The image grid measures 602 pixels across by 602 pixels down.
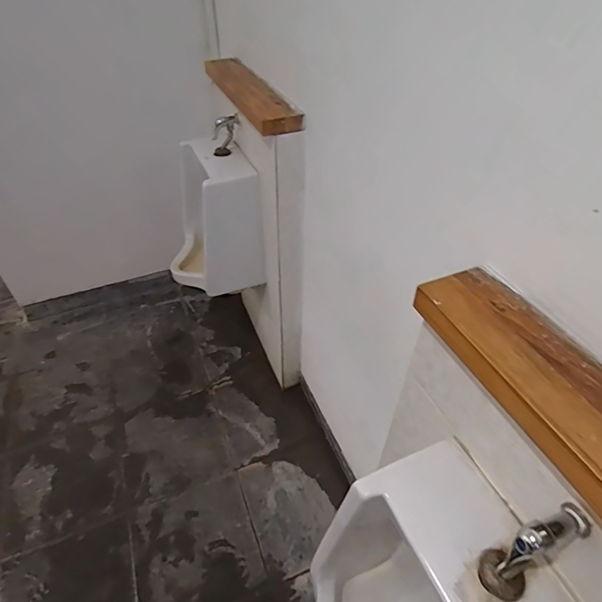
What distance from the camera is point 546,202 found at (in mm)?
1271

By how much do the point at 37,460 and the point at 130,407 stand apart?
0.383 metres

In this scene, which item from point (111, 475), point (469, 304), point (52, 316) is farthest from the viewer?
point (52, 316)

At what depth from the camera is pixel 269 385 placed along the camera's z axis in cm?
182.9

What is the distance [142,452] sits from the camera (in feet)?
5.411

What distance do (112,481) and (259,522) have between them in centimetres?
57.0

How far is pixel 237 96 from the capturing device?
116.5 centimetres

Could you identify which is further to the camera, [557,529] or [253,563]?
[253,563]

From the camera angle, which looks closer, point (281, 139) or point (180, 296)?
point (281, 139)

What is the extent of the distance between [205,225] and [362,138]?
0.559 metres

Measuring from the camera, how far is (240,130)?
4.223 feet

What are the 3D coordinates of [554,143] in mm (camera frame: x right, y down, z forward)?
(742, -462, 1215)

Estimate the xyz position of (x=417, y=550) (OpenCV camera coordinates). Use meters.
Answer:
(0.145, 0.311, 0.533)

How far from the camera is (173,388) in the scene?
1864 millimetres

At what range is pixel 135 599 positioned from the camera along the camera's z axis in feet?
4.283

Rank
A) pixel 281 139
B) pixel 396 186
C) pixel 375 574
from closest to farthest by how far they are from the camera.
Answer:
pixel 375 574 → pixel 281 139 → pixel 396 186

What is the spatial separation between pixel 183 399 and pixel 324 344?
710 millimetres

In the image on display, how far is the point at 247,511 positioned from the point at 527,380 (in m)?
1.305

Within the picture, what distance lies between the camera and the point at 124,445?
1.675 metres

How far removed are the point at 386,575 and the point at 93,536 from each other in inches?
41.92

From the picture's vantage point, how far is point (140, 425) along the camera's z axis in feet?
5.688

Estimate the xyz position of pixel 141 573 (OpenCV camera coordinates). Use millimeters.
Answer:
(-515, 878, 1358)

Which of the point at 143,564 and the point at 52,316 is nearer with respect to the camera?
the point at 143,564
